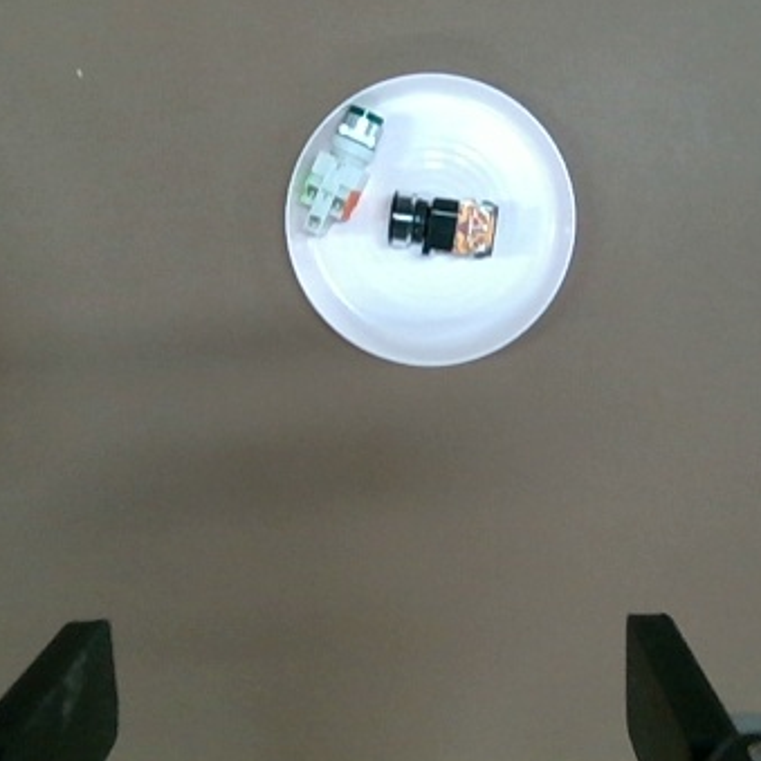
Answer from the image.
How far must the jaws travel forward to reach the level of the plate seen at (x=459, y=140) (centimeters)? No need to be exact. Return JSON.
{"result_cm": 41}
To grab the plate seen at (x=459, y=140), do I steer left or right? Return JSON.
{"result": "right"}
